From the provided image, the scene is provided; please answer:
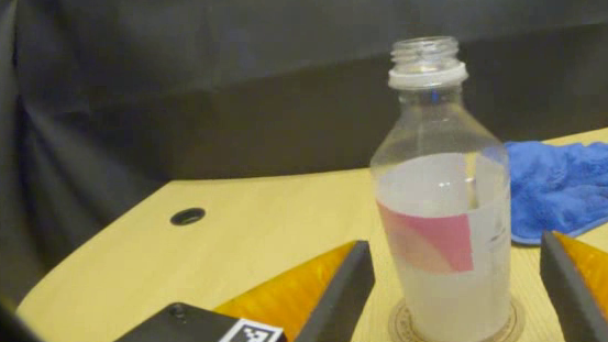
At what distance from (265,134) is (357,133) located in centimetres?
15.4

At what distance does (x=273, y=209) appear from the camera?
515 mm

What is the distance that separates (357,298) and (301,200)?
0.389 m

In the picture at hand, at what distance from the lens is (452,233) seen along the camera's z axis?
13.9cm

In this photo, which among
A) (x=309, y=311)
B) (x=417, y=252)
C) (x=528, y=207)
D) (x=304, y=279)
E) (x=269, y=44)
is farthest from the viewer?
(x=269, y=44)

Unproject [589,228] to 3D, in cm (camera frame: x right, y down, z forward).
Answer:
(27.2, 8.6, 26.8)

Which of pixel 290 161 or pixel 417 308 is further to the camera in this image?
pixel 290 161

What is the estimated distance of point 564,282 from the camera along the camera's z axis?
0.091m

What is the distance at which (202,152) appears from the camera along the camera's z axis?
0.635 meters

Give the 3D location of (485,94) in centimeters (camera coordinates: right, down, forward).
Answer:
(27.6, -13.0, 47.4)

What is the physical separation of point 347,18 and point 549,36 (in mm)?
318

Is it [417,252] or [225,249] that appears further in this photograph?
[225,249]

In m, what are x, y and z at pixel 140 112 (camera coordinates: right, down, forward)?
(-0.325, -0.098, 0.624)

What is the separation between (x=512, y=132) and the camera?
49.7cm

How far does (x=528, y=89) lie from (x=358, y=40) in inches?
11.20

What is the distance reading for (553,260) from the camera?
4.22 inches

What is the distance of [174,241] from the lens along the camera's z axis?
1.567ft

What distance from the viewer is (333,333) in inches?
4.16

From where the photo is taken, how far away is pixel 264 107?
1.831 ft

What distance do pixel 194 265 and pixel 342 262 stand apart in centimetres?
32.6

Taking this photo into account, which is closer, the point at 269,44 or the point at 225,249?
the point at 225,249

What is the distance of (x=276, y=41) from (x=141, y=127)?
0.341 meters

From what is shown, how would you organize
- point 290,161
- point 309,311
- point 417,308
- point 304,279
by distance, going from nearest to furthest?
point 309,311 < point 304,279 < point 417,308 < point 290,161
